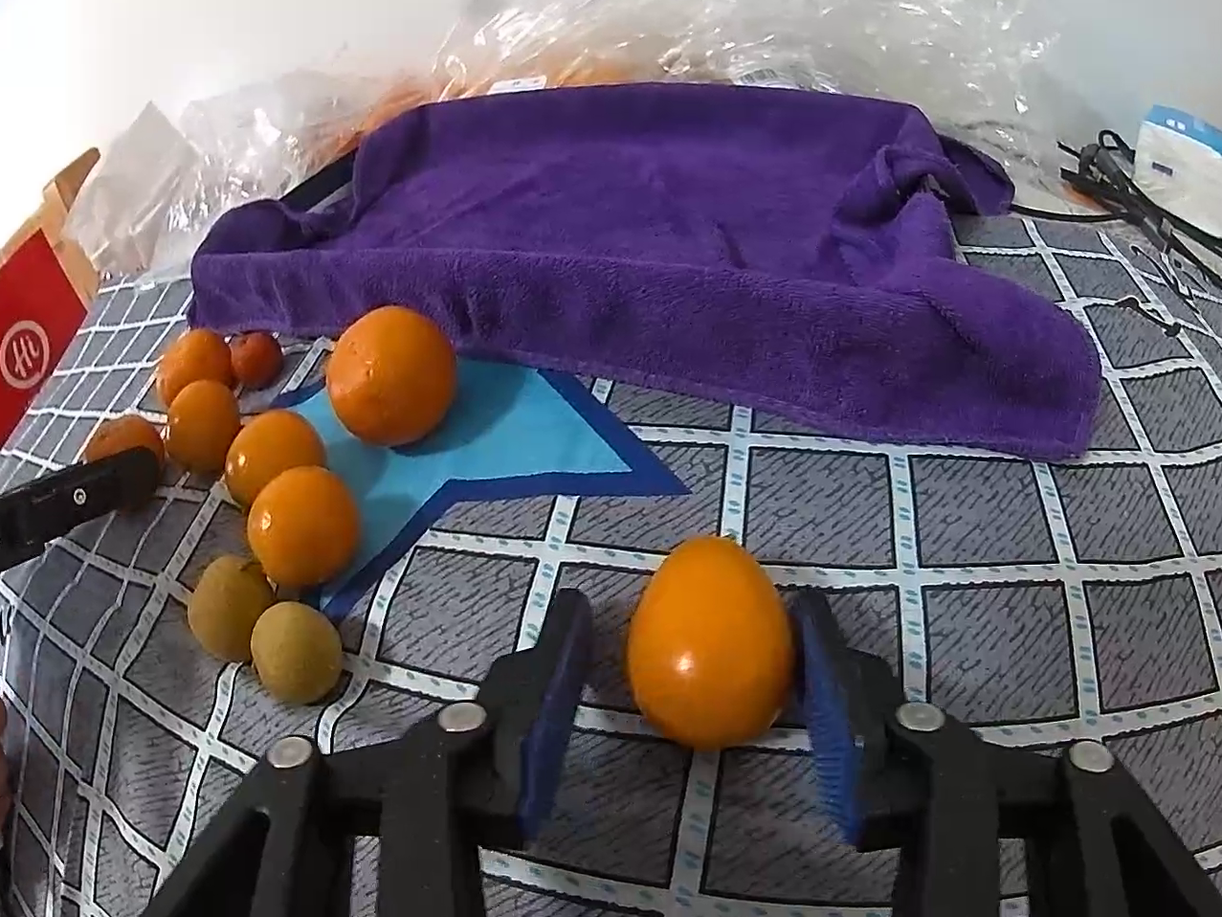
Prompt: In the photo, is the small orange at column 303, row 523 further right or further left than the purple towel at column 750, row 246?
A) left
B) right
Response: A

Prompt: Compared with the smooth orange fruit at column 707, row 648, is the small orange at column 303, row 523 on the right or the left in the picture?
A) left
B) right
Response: A

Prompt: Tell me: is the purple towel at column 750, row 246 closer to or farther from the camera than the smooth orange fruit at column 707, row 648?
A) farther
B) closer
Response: A

